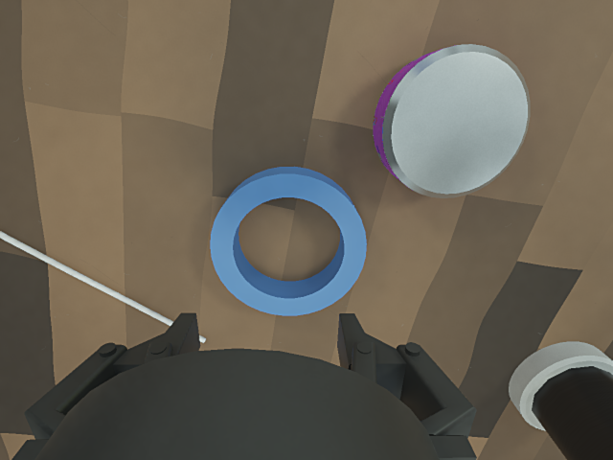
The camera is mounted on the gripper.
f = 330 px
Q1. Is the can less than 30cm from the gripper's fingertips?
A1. yes

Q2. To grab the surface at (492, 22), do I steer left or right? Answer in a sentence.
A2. The side of the gripper that the surface at (492, 22) is on is the right.

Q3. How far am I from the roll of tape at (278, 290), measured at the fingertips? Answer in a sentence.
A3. Distance from the claw tips to the roll of tape is estimated at 12.4cm.

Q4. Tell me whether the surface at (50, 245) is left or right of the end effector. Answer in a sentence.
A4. To grasp the surface at (50, 245), the jaws have to slide left.

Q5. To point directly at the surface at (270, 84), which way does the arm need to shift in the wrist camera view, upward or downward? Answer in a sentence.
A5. In the wrist camera image, pointing straight at the surface at (270, 84) requires the gripper to move up.

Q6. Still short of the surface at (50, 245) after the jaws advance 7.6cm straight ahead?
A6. yes

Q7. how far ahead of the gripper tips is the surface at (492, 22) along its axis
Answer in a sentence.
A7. The surface at (492, 22) lies ahead of the gripper tips, along the gripper axis, by 13.0cm.

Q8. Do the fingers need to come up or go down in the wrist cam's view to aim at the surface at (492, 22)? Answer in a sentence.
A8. Judging by the wrist camera, the tool tip reaches alignment with the surface at (492, 22) by moving up.

